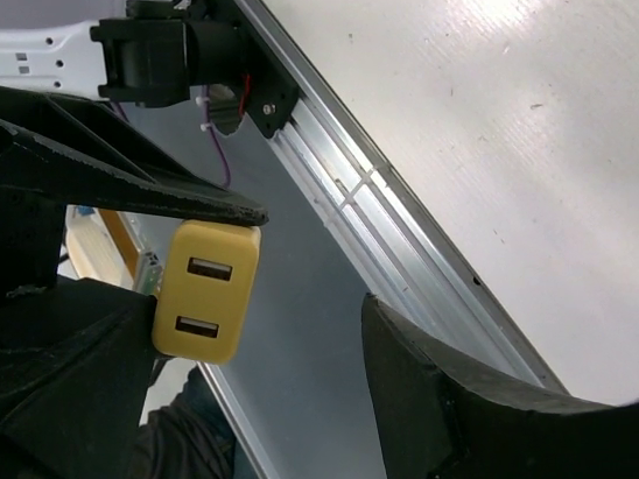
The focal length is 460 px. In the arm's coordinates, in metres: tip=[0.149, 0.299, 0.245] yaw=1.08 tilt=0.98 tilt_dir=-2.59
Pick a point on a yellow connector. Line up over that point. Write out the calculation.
Yellow connector: pixel (212, 259)
Spot straight below the gripper: (258, 302)
Offset right in the image: about 0.002 m
Offset up in the image: about 0.022 m
Image right, in the arm's axes = (cos(yaw), sin(yaw)) = (cos(1.08), sin(1.08)) = (0.471, 0.882)
Image up, in the arm's axes = (-sin(yaw), cos(yaw)) = (-0.882, 0.471)
Move = offset right * image right + offset up * image up = 0.002 * (0.471, 0.882) + 0.022 * (-0.882, 0.471) = (-0.018, 0.012) m
Target = tip + move = (0.149, 0.299) + (-0.018, 0.012) = (0.131, 0.311) m
Distance to move = sqrt((-0.018)^2 + 0.012^2) = 0.022 m
Lined up already (within 0.02 m)? 0.022 >= 0.02, so no
